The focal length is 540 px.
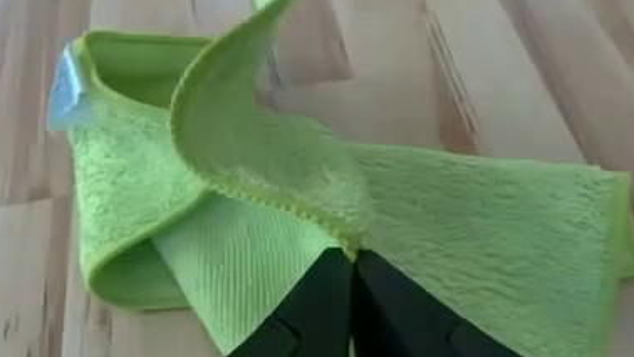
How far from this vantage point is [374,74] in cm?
25.8

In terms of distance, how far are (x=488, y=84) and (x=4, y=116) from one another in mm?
226

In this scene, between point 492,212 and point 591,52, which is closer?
point 492,212

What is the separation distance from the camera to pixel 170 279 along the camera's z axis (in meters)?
0.196

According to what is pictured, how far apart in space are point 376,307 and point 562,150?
0.180 meters

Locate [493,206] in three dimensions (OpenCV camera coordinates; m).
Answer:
(0.068, 0.011, 0.208)

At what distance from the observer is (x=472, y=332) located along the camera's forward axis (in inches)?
2.80

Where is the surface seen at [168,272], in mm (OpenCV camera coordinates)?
(-54, 34, 196)

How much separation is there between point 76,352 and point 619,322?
0.191m

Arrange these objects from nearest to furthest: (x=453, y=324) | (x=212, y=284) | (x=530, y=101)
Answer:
(x=453, y=324) → (x=212, y=284) → (x=530, y=101)

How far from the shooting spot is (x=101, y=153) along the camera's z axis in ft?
0.633

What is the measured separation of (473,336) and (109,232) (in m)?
0.145

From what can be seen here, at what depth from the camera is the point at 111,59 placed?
21.5 cm

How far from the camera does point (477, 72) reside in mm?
257

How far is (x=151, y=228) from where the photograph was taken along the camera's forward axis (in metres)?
0.181

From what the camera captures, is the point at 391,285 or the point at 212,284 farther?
the point at 212,284

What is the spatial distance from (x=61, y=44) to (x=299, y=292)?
0.248 metres

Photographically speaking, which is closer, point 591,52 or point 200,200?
point 200,200

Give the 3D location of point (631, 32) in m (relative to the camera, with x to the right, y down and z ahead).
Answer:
(0.155, -0.072, 0.268)

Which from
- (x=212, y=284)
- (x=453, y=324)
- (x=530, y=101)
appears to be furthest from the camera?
(x=530, y=101)

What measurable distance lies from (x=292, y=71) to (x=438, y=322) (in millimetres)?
202

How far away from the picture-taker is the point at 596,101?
24.5 cm

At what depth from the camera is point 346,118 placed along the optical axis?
0.800 ft
